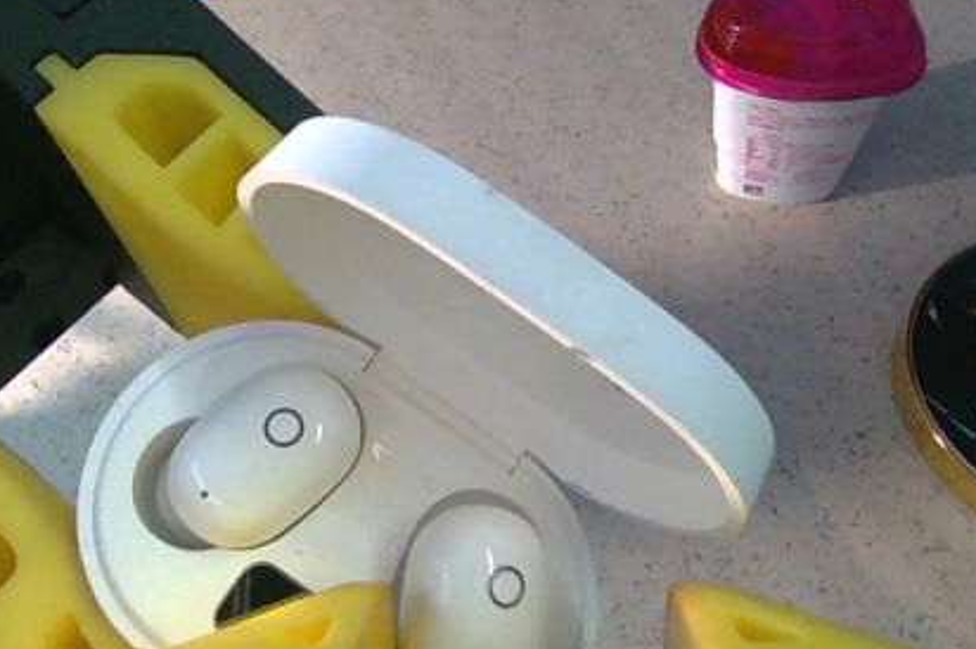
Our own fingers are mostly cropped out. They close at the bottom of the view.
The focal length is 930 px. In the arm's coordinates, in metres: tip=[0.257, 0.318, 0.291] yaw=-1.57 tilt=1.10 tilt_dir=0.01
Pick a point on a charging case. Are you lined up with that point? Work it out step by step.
Charging case: at (503, 365)
Spot straight below the gripper: (528, 631)
Gap right in the picture ~ -0.002 m
Gap up in the picture ~ 0.022 m
Picture right, in the arm's axes = (cos(yaw), sin(yaw)) = (cos(-1.57), sin(-1.57)) = (0.001, -1.000)
Picture up, in the arm's axes = (-sin(yaw), cos(yaw)) = (1.000, 0.001)
Move = gap right * picture right + gap up * picture up = -0.002 * (0.001, -1.000) + 0.022 * (1.000, 0.001) = (0.022, 0.002) m
Target = tip + move = (0.257, 0.318) + (0.022, 0.002) = (0.279, 0.320) m
Length of the move = sqrt(0.022**2 + 0.002**2) = 0.022 m
Lined up (within 0.02 m)? 0.022 >= 0.02, so no
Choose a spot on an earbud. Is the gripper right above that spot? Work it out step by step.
Earbud: at (271, 448)
Spot straight below the gripper: (528, 631)
Gap right in the picture ~ -0.026 m
Gap up in the picture ~ 0.015 m
Picture right, in the arm's axes = (cos(yaw), sin(yaw)) = (cos(-1.57), sin(-1.57)) = (0.001, -1.000)
Picture up, in the arm's axes = (-sin(yaw), cos(yaw)) = (1.000, 0.001)
Move = gap right * picture right + gap up * picture up = -0.026 * (0.001, -1.000) + 0.015 * (1.000, 0.001) = (0.015, 0.026) m
Target = tip + move = (0.257, 0.318) + (0.015, 0.026) = (0.272, 0.344) m
Length of the move = sqrt(0.015**2 + 0.026**2) = 0.030 m
Lined up (within 0.02 m)? 0.030 >= 0.02, so no
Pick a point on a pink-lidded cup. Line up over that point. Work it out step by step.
Pink-lidded cup: at (808, 39)
Spot straight below the gripper: (528, 631)
Gap right in the picture ~ 0.119 m
Gap up in the picture ~ 0.297 m
Picture right, in the arm's axes = (cos(yaw), sin(yaw)) = (cos(-1.57), sin(-1.57)) = (0.001, -1.000)
Picture up, in the arm's axes = (-sin(yaw), cos(yaw)) = (1.000, 0.001)
Move = gap right * picture right + gap up * picture up = 0.119 * (0.001, -1.000) + 0.297 * (1.000, 0.001) = (0.297, -0.119) m
Target = tip + move = (0.257, 0.318) + (0.297, -0.119) = (0.554, 0.199) m
Length of the move = sqrt(0.297**2 + (-0.119)**2) = 0.320 m
Lined up to begin with (within 0.02 m)? 0.320 >= 0.02, so no
